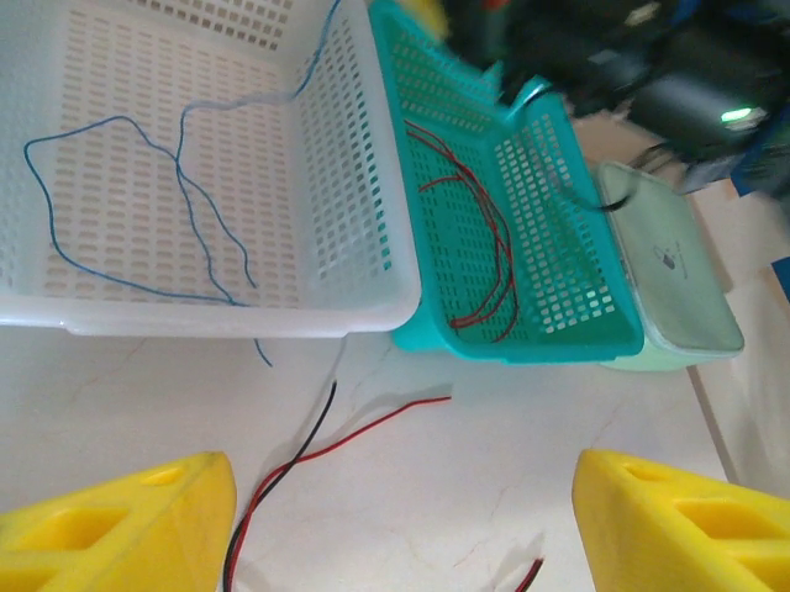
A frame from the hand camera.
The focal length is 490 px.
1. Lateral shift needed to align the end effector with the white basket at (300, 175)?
0.090 m to the left
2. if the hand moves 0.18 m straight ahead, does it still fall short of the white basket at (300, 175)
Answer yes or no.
yes
